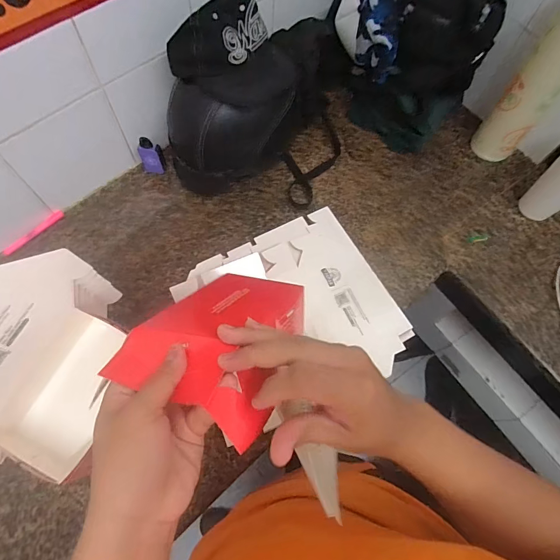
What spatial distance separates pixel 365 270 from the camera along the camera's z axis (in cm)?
68.4

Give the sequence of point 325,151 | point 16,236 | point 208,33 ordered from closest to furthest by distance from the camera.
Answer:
point 208,33 < point 16,236 < point 325,151

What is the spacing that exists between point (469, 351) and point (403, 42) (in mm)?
672

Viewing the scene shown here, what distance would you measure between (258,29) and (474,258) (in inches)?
22.60

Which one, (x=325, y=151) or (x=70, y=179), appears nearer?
(x=70, y=179)

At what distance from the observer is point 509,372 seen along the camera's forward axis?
819 millimetres

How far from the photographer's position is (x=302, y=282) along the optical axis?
0.67m

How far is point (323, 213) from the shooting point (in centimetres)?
72.5

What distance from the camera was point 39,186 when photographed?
672 mm

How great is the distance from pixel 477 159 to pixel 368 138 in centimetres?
23.9

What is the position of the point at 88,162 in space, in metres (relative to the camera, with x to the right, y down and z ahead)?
(-0.380, -0.233, 0.711)

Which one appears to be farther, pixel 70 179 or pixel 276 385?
pixel 70 179

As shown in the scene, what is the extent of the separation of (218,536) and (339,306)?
39.0cm

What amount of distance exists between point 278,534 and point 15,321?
1.215 feet

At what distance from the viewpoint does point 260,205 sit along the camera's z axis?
2.526 ft

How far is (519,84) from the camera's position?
0.69m

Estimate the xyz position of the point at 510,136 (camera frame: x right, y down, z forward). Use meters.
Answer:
(0.463, -0.291, 0.768)

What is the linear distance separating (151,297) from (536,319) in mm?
717

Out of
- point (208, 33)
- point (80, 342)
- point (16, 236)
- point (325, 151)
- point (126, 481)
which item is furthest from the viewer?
point (325, 151)

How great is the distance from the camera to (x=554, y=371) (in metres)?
0.67

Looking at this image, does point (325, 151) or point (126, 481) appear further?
point (325, 151)

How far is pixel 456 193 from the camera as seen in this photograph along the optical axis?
31.08 inches

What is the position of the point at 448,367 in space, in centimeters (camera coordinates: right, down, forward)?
(42.7, 22.3, 96.7)
